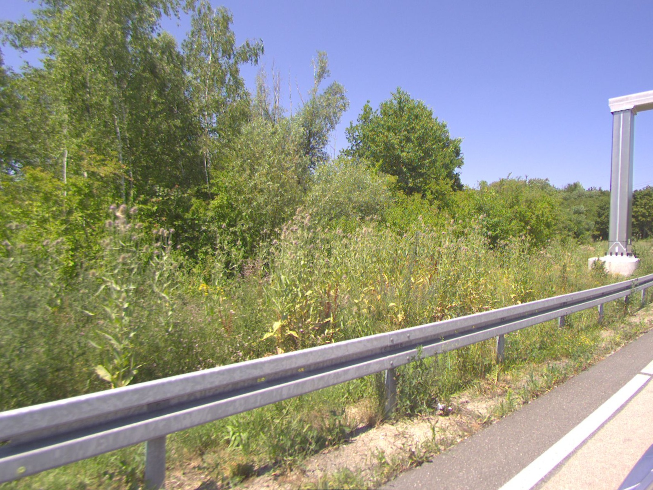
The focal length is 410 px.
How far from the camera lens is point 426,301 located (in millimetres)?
7049

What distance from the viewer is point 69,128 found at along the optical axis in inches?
419

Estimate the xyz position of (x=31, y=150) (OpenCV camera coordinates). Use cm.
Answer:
(-830, -256, 1173)

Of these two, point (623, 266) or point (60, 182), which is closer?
point (60, 182)

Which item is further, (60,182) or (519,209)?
(519,209)

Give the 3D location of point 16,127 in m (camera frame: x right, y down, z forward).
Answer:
(-9.21, -3.36, 12.40)

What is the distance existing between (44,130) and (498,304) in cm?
1369

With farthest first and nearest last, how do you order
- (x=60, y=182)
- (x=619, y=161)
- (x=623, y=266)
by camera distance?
(x=619, y=161), (x=623, y=266), (x=60, y=182)

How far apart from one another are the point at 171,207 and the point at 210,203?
3.82 feet

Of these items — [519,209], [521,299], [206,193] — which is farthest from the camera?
[519,209]

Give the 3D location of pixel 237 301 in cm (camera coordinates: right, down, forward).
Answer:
(-156, 96, 724)

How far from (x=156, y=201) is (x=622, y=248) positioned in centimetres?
1886

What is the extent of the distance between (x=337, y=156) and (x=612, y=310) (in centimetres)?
1140

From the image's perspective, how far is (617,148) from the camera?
1777cm

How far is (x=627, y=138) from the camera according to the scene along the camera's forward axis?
1748 centimetres

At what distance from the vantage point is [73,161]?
10.0 meters

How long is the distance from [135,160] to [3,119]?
311cm

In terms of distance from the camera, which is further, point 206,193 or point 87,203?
point 206,193

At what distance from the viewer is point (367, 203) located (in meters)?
17.2

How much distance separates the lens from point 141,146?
12.5 m

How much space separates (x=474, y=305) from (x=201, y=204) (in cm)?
716

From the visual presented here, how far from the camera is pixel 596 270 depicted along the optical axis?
15359mm

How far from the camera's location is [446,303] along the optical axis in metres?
7.16
